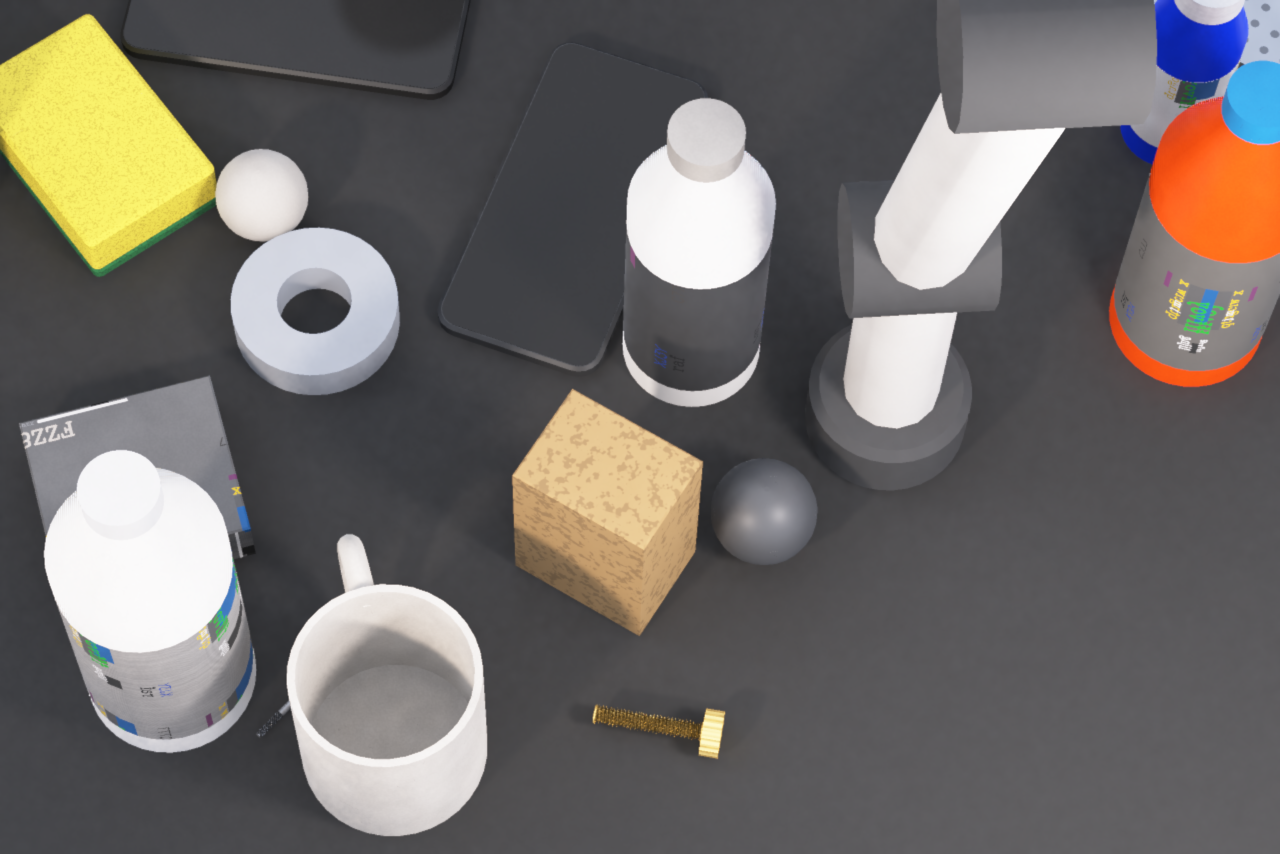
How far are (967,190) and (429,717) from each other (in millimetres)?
377

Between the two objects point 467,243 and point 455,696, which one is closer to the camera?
point 455,696

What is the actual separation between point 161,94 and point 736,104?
25.6 cm

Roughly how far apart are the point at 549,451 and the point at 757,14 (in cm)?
29.2

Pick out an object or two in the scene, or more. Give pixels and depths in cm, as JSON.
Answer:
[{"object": "box", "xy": [606, 511], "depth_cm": 131.1}]

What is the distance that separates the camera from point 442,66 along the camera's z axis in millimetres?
1494

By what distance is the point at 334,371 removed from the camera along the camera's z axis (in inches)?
55.72

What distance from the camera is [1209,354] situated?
1.414 metres

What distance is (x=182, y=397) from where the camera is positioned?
1.400 meters

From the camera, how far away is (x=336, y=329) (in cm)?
142.4

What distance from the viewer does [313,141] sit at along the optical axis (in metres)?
1.486

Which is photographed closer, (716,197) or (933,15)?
(716,197)

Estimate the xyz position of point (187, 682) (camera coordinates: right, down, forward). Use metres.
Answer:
(-0.175, 0.099, 1.300)

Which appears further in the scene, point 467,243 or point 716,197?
point 467,243

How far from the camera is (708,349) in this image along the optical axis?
1385 millimetres

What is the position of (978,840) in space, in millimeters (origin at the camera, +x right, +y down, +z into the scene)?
(136, 167, 1351)

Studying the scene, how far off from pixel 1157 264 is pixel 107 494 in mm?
444

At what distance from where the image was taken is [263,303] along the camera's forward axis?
142.9 centimetres
